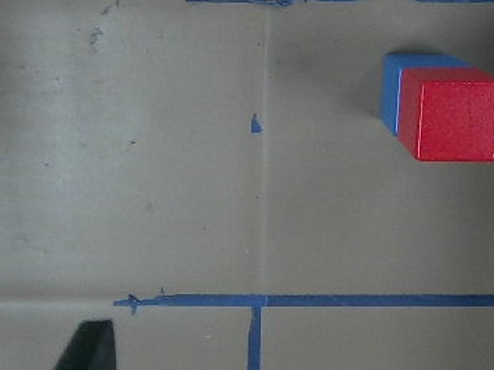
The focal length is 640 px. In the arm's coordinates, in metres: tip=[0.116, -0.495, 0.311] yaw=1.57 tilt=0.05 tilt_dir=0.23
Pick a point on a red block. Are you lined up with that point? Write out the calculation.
Red block: pixel (451, 106)
Where the gripper would land: (271, 112)
Gap right in the image ~ 0.102 m
Gap up in the image ~ 0.018 m
Image right, in the arm's axes = (cos(yaw), sin(yaw)) = (cos(1.57), sin(1.57)) = (0.001, 1.000)
Image up, in the arm's axes = (-sin(yaw), cos(yaw)) = (-1.000, 0.001)
Move = gap right * image right + gap up * image up = 0.102 * (0.001, 1.000) + 0.018 * (-1.000, 0.001) = (-0.018, 0.102) m
Target = tip + move = (0.116, -0.495) + (-0.018, 0.102) = (0.098, -0.393) m
Distance to move = sqrt((-0.018)**2 + 0.102**2) = 0.104 m
Lined up (within 0.02 m)? 0.104 >= 0.02, so no
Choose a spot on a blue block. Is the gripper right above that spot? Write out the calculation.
Blue block: pixel (396, 62)
Where the gripper would land: (271, 112)
Gap right in the image ~ 0.085 m
Gap up in the image ~ 0.037 m
Image right, in the arm's axes = (cos(yaw), sin(yaw)) = (cos(1.57), sin(1.57)) = (0.001, 1.000)
Image up, in the arm's axes = (-sin(yaw), cos(yaw)) = (-1.000, 0.001)
Move = gap right * image right + gap up * image up = 0.085 * (0.001, 1.000) + 0.037 * (-1.000, 0.001) = (-0.037, 0.085) m
Target = tip + move = (0.116, -0.495) + (-0.037, 0.085) = (0.079, -0.410) m
Distance to move = sqrt((-0.037)**2 + 0.085**2) = 0.093 m
Lined up (within 0.02 m)? 0.093 >= 0.02, so no
